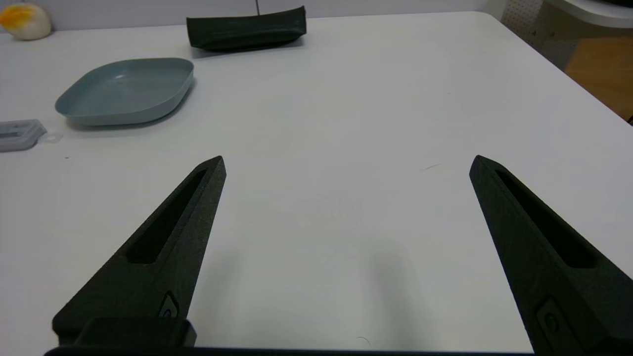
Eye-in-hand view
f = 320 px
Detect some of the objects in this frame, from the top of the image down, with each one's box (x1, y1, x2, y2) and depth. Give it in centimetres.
black pouch: [186, 6, 306, 52]; 45.4 cm
gray plastic bowl: [55, 58, 193, 126]; 39.0 cm
gray plastic tool: [0, 119, 46, 152]; 31.4 cm

